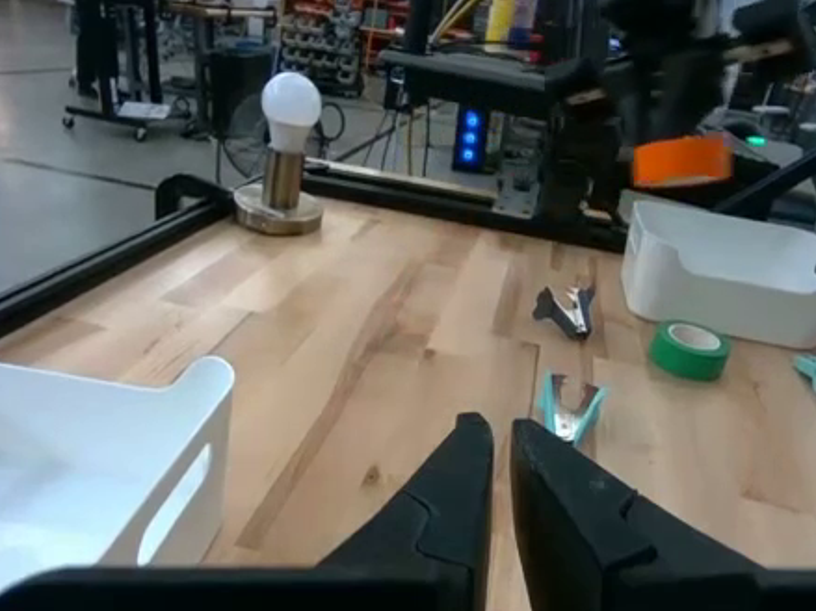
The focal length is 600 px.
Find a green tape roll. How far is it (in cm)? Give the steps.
Pixel: (690, 350)
Endpoints: (653, 339), (725, 363)
Size in pixels = √((725 − 653)² + (363 − 339)²) = 76 px
True size ≈ 6.0 cm
Depth = focal length × true size ÷ size in pixels = 600 × 6.0 ÷ 76 = 47.4 cm
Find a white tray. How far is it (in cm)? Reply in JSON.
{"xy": [28, 470], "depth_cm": 31.7}
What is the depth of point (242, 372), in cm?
42.0
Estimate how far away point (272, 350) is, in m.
0.446
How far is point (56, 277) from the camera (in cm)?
46.5
